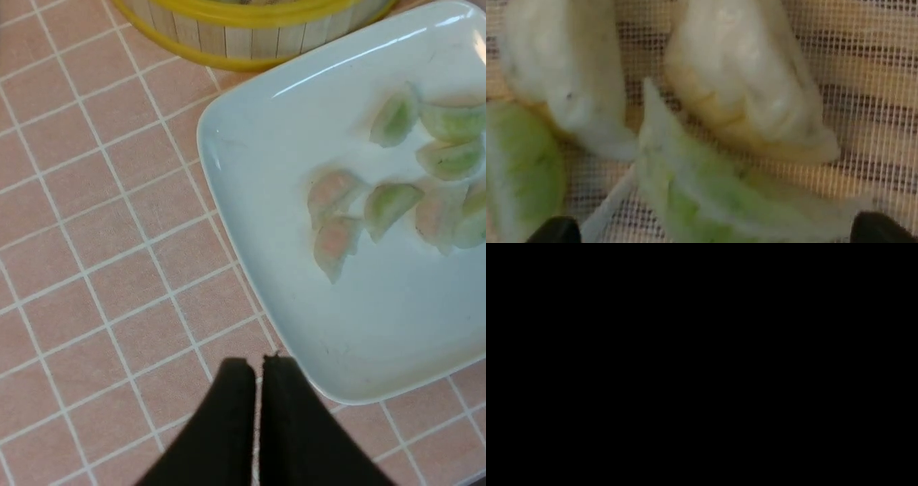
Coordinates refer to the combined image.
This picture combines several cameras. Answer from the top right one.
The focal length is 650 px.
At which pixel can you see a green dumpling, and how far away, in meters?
[714, 217], 0.143 meters

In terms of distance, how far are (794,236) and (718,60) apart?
0.140 feet

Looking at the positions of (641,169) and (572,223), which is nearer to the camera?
(572,223)

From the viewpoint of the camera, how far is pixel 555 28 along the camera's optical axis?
0.146 metres

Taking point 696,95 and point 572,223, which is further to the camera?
point 696,95

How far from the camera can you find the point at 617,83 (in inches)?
5.84

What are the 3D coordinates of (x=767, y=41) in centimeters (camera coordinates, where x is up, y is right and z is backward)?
(1.8, 1.4, -14.2)

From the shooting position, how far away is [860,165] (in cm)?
15.5

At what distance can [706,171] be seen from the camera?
0.477 feet

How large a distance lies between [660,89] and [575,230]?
51 mm

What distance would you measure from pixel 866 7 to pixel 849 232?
0.054 m

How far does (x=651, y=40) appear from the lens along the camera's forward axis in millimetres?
158

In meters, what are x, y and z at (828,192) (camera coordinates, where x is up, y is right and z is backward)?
(-0.017, 0.030, -0.155)

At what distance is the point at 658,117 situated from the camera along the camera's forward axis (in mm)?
149

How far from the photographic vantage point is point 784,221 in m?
0.145

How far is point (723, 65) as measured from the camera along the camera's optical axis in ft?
0.479

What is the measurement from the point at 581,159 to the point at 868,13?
0.078 metres

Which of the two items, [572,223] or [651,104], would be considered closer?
[572,223]
